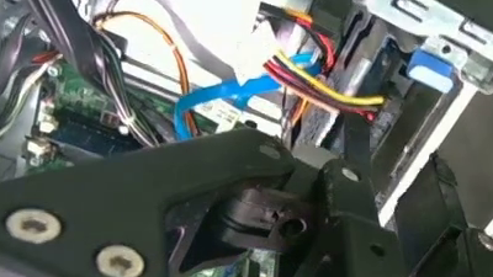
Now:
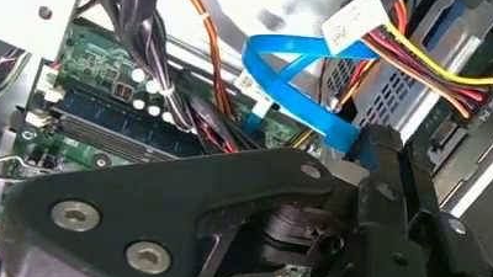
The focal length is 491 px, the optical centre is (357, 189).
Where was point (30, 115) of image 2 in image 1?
[31, 144]
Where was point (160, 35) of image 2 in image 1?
[116, 68]
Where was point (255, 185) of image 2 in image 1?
on the gripper
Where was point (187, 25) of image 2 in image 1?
[163, 55]
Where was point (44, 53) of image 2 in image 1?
out of view
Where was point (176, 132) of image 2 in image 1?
hidden
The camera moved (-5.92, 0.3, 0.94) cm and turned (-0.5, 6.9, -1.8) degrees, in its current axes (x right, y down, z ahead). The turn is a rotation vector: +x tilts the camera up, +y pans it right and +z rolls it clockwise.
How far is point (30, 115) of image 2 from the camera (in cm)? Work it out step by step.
Match in image 1: (31, 144)
Lens distortion: too large to triangulate
Depth by eye ≈ 27.3 cm
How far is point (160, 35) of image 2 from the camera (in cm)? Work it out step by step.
Match in image 1: (116, 68)
Lens distortion: small
With the camera's turn undone = (116, 68) rotated by (0.5, -6.9, 1.8) degrees = (41, 46)
Parallax in x = 41 - 160 = -119 px
Pixels from centre = 41 - 357 = -316 px
Depth = (focal length × move right - pixels from centre × move ahead) / parallax = (491 × (-5.92) - (-316) × 0.94) / (-119) = (-2906.72 - (-297.04)) / (-119) = -2609.68 / (-119) = 21.9 cm
